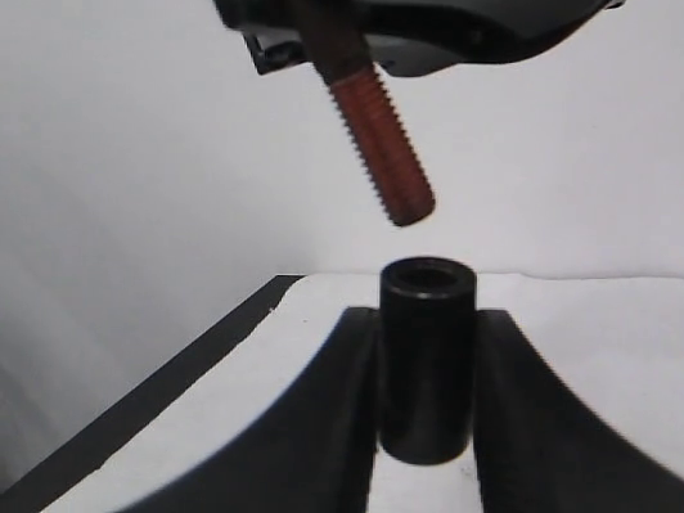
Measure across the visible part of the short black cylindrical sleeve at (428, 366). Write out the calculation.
True size ≈ 3.6 cm
Edge pixels: (428, 257), (428, 464)
Apparent size = 464 - 257 = 207 px
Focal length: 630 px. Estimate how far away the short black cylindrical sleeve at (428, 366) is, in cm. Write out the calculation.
Distance from the camera = focal length * true size / apparent size = 630 * 3.6 / 207 = 11.0 cm
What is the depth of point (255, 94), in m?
0.751
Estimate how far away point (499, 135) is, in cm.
68.0
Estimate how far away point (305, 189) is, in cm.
78.9
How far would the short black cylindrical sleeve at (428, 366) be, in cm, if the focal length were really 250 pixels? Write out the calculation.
Distance from the camera = focal length * true size / apparent size = 250 * 3.6 / 207 = 4.3 cm
